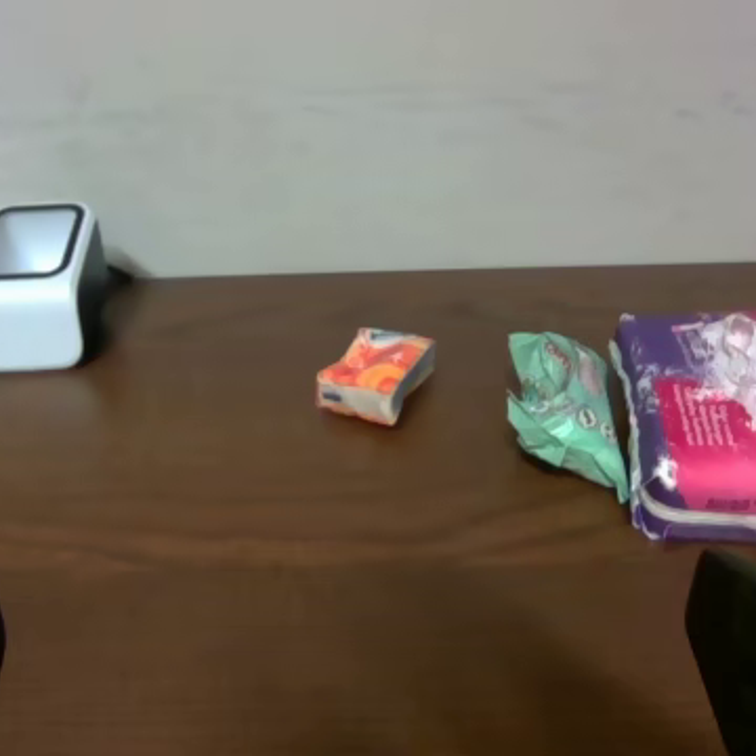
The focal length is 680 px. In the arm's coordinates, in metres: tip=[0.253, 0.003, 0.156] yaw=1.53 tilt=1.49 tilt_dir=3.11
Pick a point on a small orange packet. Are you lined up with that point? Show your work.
Small orange packet: pixel (385, 366)
Spot straight below the gripper: below the picture
Gap right in the picture ~ 0.025 m
Gap up in the picture ~ 0.298 m
Picture right, in the arm's axes = (cos(yaw), sin(yaw)) = (cos(1.53), sin(1.53)) = (0.041, 0.999)
Picture up, in the arm's axes = (-sin(yaw), cos(yaw)) = (-0.999, 0.041)
Move = gap right * picture right + gap up * picture up = 0.025 * (0.041, 0.999) + 0.298 * (-0.999, 0.041) = (-0.297, 0.037) m
Target = tip + move = (0.253, 0.003) + (-0.297, 0.037) = (-0.044, 0.040) m
Length of the move = sqrt((-0.297)**2 + 0.037**2) = 0.299 m
Lined up (within 0.02 m)? 0.299 >= 0.02, so no
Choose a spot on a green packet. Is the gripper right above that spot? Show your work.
Green packet: pixel (561, 408)
Spot straight below the gripper: below the picture
Gap right in the picture ~ 0.114 m
Gap up in the picture ~ 0.240 m
Picture right, in the arm's axes = (cos(yaw), sin(yaw)) = (cos(1.53), sin(1.53)) = (0.041, 0.999)
Picture up, in the arm's axes = (-sin(yaw), cos(yaw)) = (-0.999, 0.041)
Move = gap right * picture right + gap up * picture up = 0.114 * (0.041, 0.999) + 0.240 * (-0.999, 0.041) = (-0.235, 0.124) m
Target = tip + move = (0.253, 0.003) + (-0.235, 0.124) = (0.018, 0.127) m
Length of the move = sqrt((-0.235)**2 + 0.124**2) = 0.266 m
Lined up (within 0.02 m)? 0.266 >= 0.02, so no
